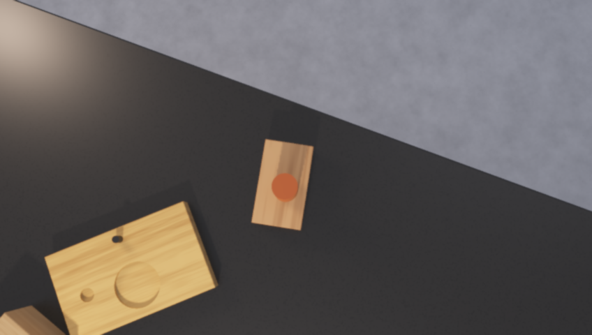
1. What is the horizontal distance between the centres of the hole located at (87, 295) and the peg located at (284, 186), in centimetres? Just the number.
18.3
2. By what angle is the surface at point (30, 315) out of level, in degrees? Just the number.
90
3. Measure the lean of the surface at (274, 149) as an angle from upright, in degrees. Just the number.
90
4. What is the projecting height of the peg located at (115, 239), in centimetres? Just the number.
0.9
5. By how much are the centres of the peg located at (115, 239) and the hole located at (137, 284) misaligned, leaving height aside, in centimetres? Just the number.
4.0
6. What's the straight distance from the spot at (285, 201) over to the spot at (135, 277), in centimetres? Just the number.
14.0
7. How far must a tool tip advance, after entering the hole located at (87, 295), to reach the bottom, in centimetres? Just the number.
0.3
